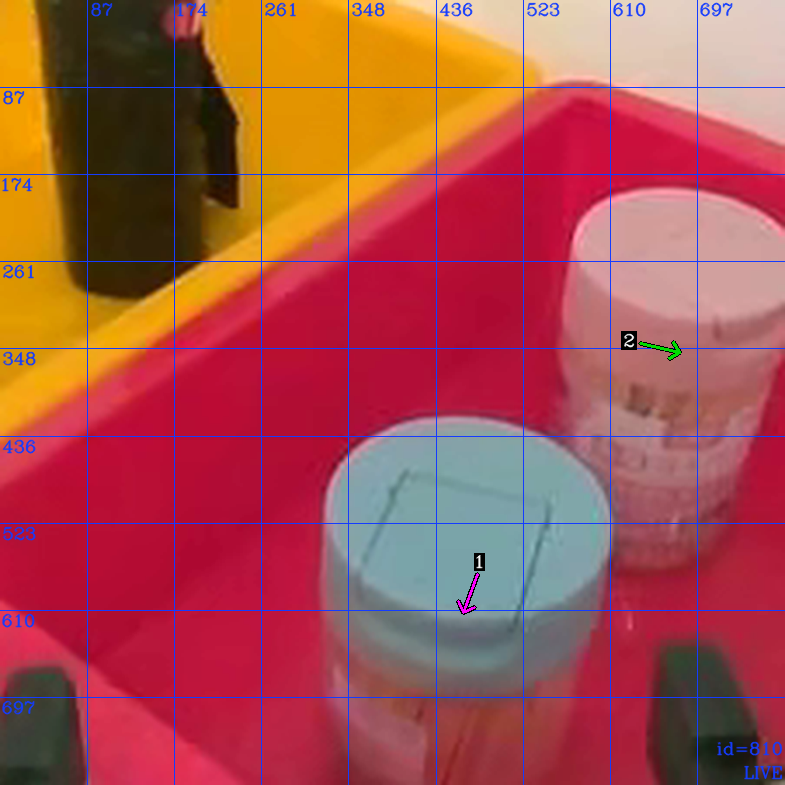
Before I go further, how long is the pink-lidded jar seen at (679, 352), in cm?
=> roughly 7.8 centimetres
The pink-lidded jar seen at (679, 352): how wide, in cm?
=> roughly 4.6 centimetres
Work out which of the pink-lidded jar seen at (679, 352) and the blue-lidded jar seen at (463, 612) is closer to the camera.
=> the blue-lidded jar
